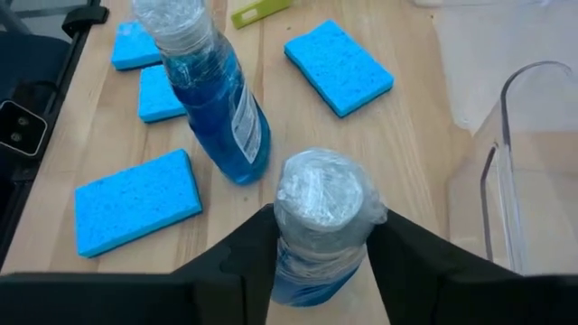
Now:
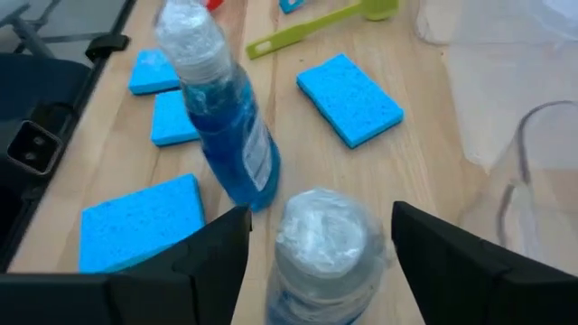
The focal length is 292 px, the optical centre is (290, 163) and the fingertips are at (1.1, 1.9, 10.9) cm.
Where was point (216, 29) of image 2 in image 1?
out of view
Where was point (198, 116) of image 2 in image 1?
[182, 90]
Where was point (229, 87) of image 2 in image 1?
[212, 57]
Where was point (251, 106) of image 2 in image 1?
[237, 78]
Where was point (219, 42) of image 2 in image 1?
[198, 10]
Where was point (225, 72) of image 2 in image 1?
[207, 42]
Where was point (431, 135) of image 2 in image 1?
[420, 102]
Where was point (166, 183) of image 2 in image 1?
[157, 160]
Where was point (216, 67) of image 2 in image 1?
[197, 36]
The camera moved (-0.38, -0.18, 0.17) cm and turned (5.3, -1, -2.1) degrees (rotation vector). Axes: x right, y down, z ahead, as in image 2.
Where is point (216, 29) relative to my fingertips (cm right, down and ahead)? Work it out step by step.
Match in image 1: out of view, so can't triangulate
Depth: about 14.1 cm
Right of the camera = (x - centre x) * depth / focal length = (216 - 290) * 14.1 / 292 = -3.6 cm
Down from the camera = (y - centre y) * depth / focal length = (29 - 163) * 14.1 / 292 = -6.5 cm
From the fingertips = (right, down, depth) - fingertips = (-3.6, -6.5, 14.1) - (1.1, 1.9, 10.9) = (-4.7, -8.4, 3.2) cm
Between the fingers? no
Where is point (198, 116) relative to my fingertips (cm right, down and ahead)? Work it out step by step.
Match in image 1: (182, 90)
Lens distortion: small
Corrected for the turn = (182, 90) rotated by (-5.3, 1, 2.1) degrees = (192, 115)
Parallax in x = 192 - 198 = -6 px, too small to triangulate
Depth: about 16.0 cm
Right of the camera = (x - centre x) * depth / focal length = (198 - 290) * 16.0 / 292 = -5.0 cm
Down from the camera = (y - centre y) * depth / focal length = (116 - 163) * 16.0 / 292 = -2.6 cm
From the fingertips = (right, down, depth) - fingertips = (-5.0, -2.6, 16.0) - (1.1, 1.9, 10.9) = (-6.1, -4.5, 5.1) cm
Between the fingers? no
